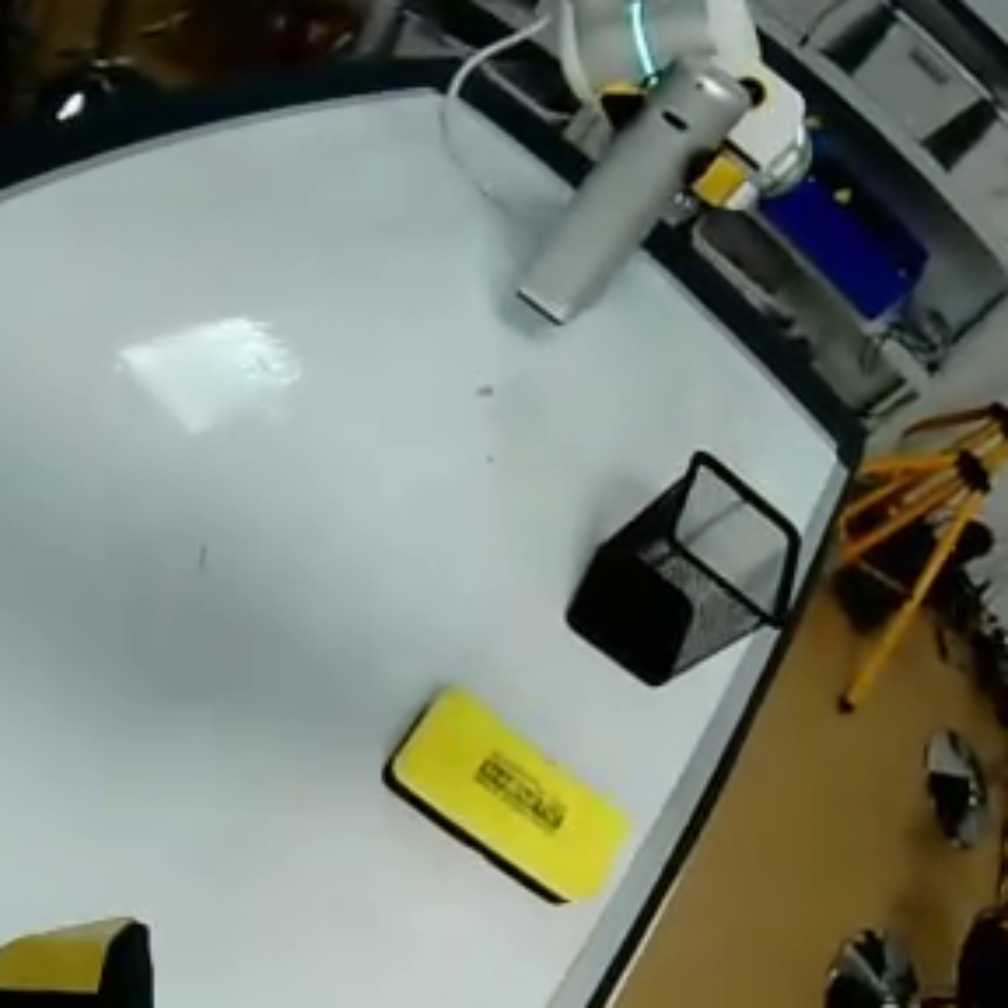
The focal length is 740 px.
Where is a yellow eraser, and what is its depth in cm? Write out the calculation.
Location: (460, 768)
Edge pixels: (413, 727), (612, 877)
Size in pixels = √((612 − 413)² + (877 − 727)²) = 249 px
Real size ≈ 11.4 cm
Depth = focal length × real size ÷ size in pixels = 740 × 11.4 ÷ 249 = 33.9 cm
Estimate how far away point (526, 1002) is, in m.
0.305
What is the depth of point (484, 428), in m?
0.444
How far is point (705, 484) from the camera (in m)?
0.383
